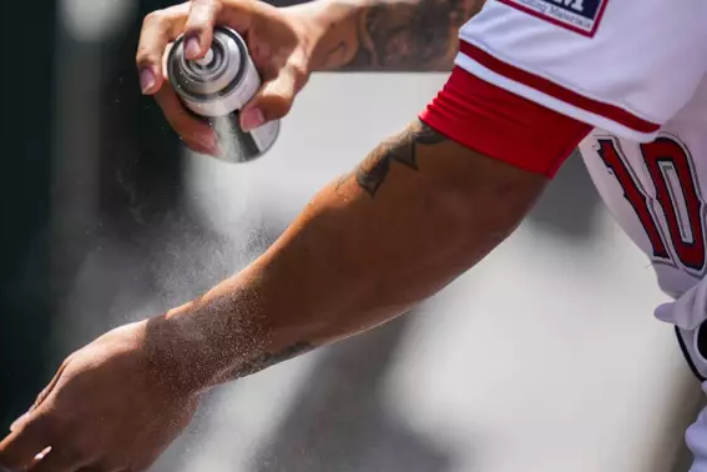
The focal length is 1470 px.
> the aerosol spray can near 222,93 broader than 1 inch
Yep.
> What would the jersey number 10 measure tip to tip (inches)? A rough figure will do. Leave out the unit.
4
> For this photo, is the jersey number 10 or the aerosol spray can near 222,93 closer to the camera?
jersey number 10
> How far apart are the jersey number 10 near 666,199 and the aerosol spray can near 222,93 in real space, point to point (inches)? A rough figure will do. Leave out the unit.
16
